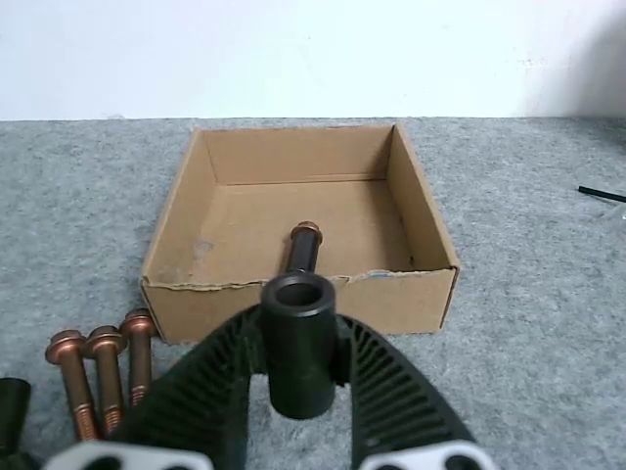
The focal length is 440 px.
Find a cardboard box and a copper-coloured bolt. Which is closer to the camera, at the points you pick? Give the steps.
Cardboard box: pixel (248, 183), depth ≈ 35.8 cm
Copper-coloured bolt: pixel (105, 343), depth ≈ 22.9 cm
Comparison: 22.9 < 35.8
Closer to the camera: copper-coloured bolt
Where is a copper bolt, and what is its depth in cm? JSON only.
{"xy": [66, 343], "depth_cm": 22.7}
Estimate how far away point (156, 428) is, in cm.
7.9
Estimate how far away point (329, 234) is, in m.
0.312
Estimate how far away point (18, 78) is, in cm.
42.4
